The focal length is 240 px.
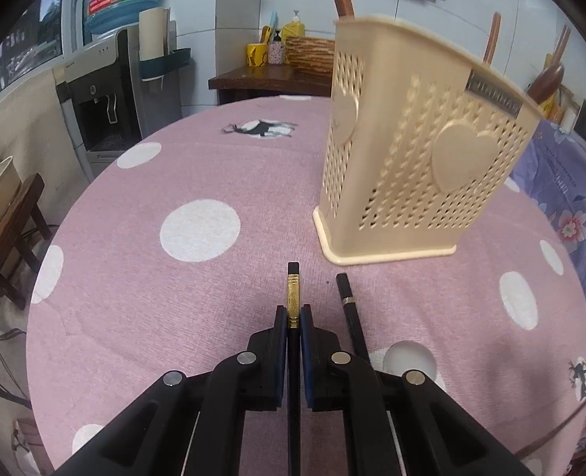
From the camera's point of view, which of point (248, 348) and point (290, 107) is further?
point (290, 107)

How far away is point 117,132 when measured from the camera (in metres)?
0.581

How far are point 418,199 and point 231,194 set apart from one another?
160 mm

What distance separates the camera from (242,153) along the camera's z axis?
26.9 cm

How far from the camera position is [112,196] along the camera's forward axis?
0.211 meters

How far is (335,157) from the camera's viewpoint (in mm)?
140

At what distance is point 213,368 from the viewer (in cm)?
11.7

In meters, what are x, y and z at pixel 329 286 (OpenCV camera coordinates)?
(0.025, 0.033, 0.159)

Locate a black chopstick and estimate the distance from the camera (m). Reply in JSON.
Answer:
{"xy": [293, 302], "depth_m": 0.120}

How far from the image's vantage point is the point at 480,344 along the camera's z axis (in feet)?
0.421

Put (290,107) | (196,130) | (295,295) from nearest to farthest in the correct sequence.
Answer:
1. (295,295)
2. (196,130)
3. (290,107)

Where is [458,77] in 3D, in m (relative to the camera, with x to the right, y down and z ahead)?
(0.072, -0.072, 0.068)

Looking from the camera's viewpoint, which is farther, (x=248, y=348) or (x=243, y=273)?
(x=243, y=273)

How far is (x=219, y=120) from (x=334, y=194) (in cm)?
29.2

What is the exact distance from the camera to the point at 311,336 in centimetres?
8.8

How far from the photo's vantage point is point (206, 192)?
0.217 meters

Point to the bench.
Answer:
[21,213]

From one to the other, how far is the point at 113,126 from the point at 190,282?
30.87 inches

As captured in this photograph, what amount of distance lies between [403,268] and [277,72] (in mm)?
783
